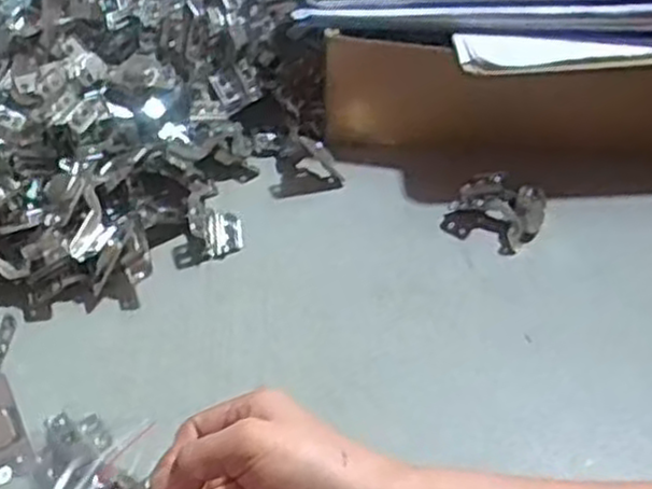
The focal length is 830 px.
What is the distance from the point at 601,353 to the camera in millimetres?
547

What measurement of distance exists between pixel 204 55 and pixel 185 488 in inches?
16.19

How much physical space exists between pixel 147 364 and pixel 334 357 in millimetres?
124

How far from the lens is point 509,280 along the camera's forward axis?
1.972ft

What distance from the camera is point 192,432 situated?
0.441 m

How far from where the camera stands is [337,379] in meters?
0.535

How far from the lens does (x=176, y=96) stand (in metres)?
0.680

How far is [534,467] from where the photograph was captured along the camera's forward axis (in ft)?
1.585

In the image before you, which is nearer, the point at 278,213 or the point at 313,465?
the point at 313,465

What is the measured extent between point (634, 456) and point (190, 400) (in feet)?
0.863

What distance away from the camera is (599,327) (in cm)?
56.3

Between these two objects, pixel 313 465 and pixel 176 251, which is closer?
pixel 313 465

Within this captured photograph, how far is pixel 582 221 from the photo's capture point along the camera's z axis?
0.642 m

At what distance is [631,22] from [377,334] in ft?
0.944

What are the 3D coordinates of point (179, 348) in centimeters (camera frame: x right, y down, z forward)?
(-10.1, 7.1, 55.2)

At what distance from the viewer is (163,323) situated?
1.870 feet

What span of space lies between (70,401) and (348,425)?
0.177 m

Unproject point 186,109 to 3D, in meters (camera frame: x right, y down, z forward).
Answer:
(-0.117, -0.110, 0.685)

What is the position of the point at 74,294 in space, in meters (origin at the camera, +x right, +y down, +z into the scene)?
(-0.183, 0.036, 0.584)

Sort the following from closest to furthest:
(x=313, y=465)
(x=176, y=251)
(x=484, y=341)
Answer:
1. (x=313, y=465)
2. (x=484, y=341)
3. (x=176, y=251)

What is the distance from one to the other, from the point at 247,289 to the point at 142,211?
4.03 inches

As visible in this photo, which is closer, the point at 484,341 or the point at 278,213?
the point at 484,341

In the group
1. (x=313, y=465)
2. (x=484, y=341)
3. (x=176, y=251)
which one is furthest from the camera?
(x=176, y=251)
